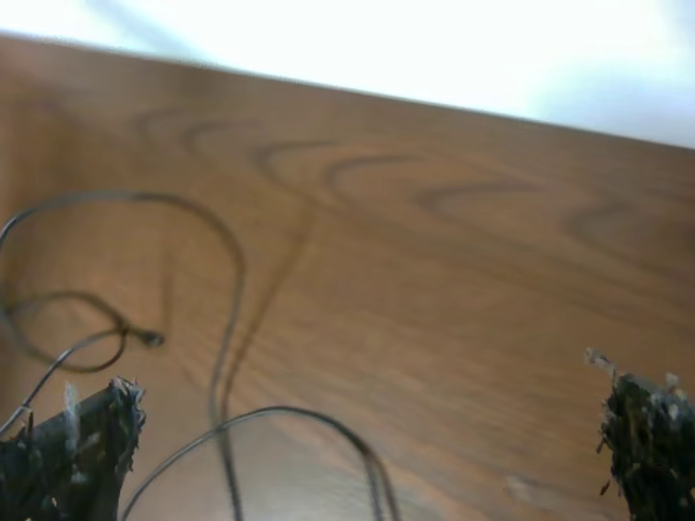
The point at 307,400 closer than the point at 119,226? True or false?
true

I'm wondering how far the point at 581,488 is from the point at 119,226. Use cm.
Approximately 53.0 centimetres.

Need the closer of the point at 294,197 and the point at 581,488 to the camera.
The nearer one is the point at 581,488.

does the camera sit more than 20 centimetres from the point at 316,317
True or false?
true

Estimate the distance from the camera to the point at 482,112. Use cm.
About 45.9 centimetres from the camera.

